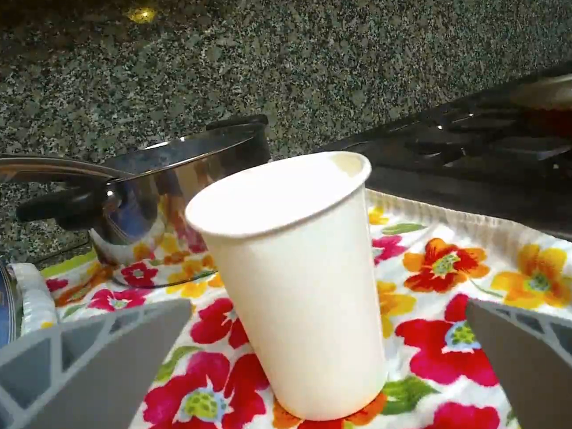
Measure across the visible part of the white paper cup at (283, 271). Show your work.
Real span ≈ 12.3 cm
Opposite edges: (275, 161), (294, 415)
Span in the image = sqrt((294 - 275)^2 + (415 - 161)^2) = 255 px
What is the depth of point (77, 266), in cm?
46.0
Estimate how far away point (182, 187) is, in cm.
33.8
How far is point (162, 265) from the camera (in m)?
0.357
